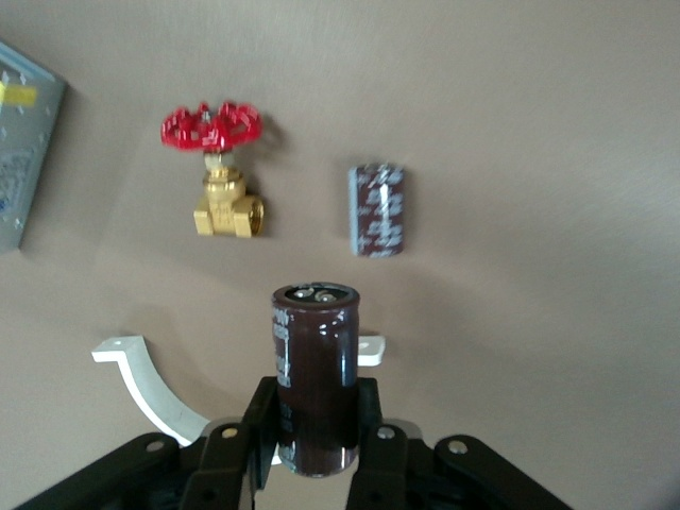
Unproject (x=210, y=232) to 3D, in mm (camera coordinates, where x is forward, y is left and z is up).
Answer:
(239, 77, 16)

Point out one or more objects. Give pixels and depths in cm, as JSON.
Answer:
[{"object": "curved bracket", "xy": [143, 383], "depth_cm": 29.1}, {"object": "electrolytic capacitor", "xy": [316, 378], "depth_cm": 13.2}, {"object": "valve", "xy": [218, 170], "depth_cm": 22.5}]

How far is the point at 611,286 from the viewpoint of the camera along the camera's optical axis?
0.762ft

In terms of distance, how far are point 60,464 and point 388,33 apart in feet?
1.408

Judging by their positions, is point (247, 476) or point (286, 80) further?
point (286, 80)

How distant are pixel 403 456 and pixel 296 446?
0.045 metres

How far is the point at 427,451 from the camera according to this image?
4.59 inches

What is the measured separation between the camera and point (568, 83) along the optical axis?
205 millimetres

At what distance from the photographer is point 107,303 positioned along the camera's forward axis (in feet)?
0.972

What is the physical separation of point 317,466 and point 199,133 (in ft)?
0.521

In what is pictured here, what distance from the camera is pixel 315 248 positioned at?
0.255m

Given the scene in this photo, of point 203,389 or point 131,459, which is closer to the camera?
point 131,459

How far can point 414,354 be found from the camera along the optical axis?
0.872 ft

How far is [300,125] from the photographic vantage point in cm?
23.4

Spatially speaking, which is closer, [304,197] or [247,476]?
[247,476]

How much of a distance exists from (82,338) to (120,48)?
0.685ft

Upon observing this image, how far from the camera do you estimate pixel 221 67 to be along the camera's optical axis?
0.232 m

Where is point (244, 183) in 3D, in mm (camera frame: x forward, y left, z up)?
(249, 60, 46)
